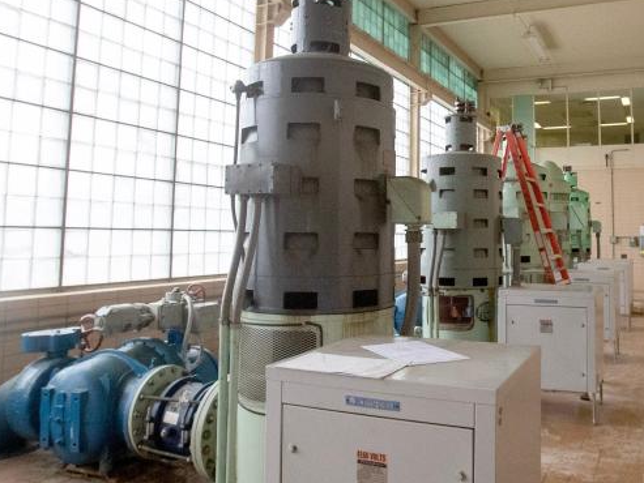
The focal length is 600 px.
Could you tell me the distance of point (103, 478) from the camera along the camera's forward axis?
13.1ft

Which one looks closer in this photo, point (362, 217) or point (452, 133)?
point (362, 217)

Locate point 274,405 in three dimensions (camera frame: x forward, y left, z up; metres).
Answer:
(1.97, 0.13, -0.49)

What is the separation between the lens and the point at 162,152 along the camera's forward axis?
22.2 ft

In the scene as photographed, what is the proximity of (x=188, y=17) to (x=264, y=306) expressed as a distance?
5.24 m

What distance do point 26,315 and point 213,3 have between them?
13.8ft

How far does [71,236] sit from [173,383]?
258cm

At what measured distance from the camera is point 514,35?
14.1 m

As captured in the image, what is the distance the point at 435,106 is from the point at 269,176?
12.2 metres

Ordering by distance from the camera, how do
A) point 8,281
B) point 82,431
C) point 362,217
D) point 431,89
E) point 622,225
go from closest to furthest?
point 362,217, point 82,431, point 8,281, point 431,89, point 622,225

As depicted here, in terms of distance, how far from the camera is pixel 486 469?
1627mm

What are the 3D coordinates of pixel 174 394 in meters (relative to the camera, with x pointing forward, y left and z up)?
(3.77, 0.82, -0.86)

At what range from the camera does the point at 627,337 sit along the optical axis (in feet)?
28.5

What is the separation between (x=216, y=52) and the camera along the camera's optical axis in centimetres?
743

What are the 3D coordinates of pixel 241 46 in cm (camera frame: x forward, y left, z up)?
(784, 104, 257)

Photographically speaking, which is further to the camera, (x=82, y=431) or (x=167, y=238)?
(x=167, y=238)

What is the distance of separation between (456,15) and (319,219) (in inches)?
433

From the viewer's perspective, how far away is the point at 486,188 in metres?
5.46

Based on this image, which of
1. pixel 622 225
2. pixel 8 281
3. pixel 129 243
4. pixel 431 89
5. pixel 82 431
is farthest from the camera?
pixel 622 225

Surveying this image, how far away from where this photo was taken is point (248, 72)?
2971 mm

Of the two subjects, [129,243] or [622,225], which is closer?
[129,243]

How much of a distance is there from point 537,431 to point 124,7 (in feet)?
19.0

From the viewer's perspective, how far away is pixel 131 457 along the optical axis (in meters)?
4.27
